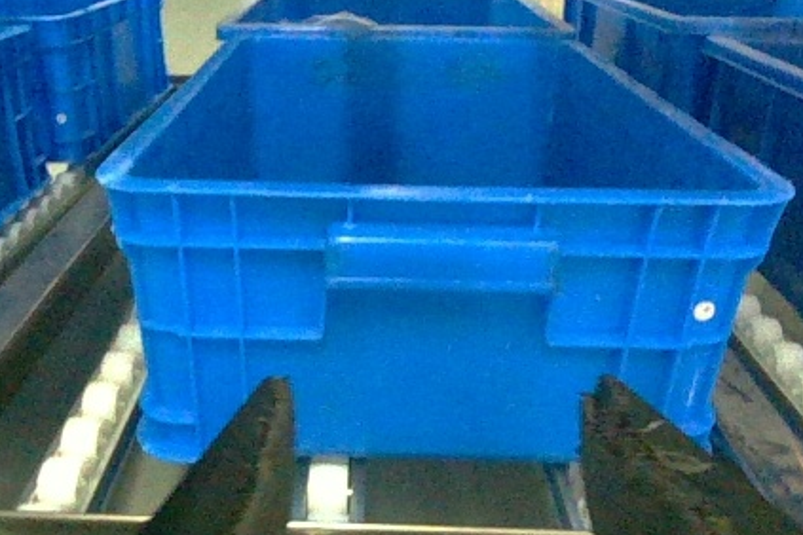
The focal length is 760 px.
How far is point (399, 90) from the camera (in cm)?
73.6
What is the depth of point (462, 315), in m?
0.36
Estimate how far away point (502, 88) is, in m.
0.73
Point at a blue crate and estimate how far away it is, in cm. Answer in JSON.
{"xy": [424, 226], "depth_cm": 34.1}
